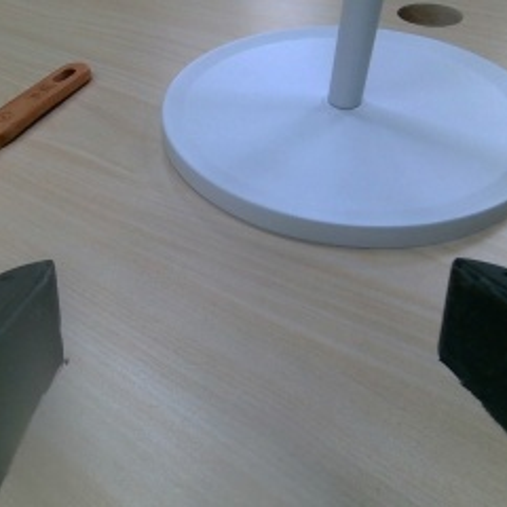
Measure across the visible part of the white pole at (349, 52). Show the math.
Physical span ≈ 1.7 cm
Opposite edges: (337, 50), (370, 56)
Apparent span = sqrt((370 - 337)^2 + (56 - 50)^2) = 34 px
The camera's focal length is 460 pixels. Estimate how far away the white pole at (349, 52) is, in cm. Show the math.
Depth = focal length * physical span / apparent span = 460 * 1.7 / 34 = 23.0 cm
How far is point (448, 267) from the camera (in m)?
0.184
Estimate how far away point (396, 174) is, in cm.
21.0
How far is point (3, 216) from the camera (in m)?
0.221
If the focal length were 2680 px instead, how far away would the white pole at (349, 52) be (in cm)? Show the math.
Depth = focal length * physical span / apparent span = 2680 * 1.7 / 34 = 134.0 cm
